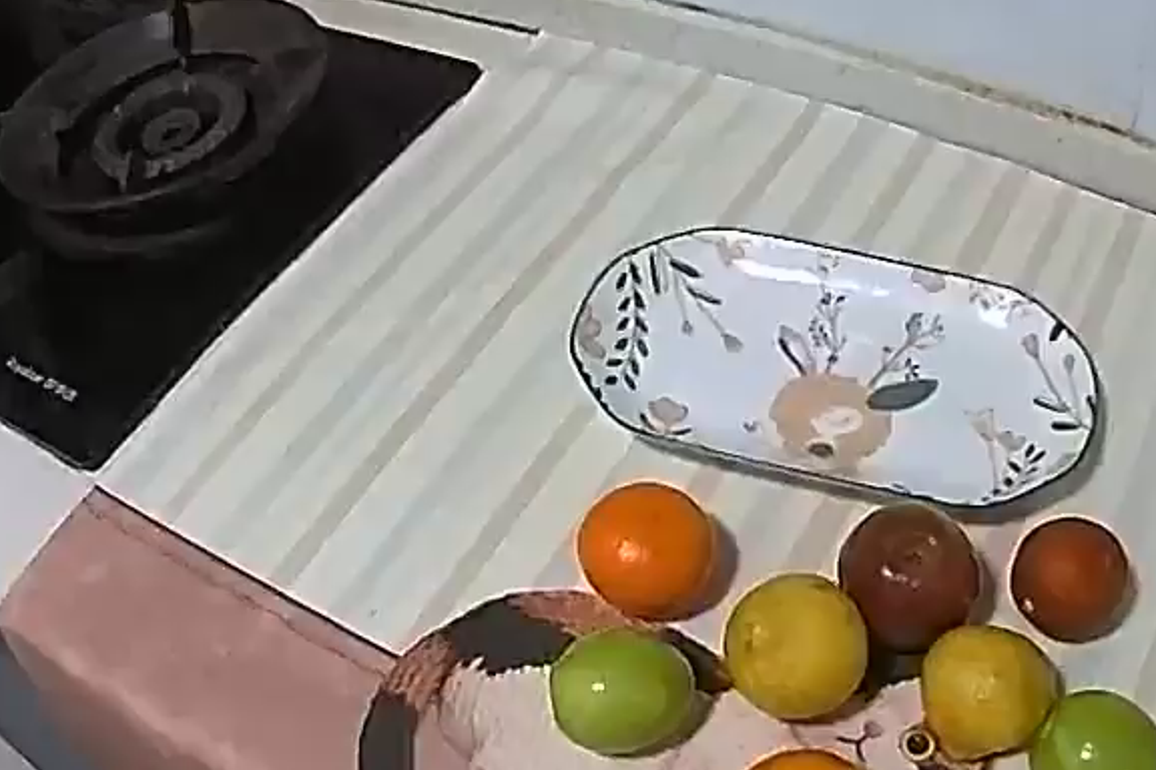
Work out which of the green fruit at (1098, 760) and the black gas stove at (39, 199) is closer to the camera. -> The green fruit.
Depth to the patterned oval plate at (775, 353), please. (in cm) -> Around 66.7 centimeters.
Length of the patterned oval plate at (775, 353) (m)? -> Around 0.282 meters.
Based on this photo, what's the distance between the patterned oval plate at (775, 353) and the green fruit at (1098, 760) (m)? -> Around 0.289 meters.
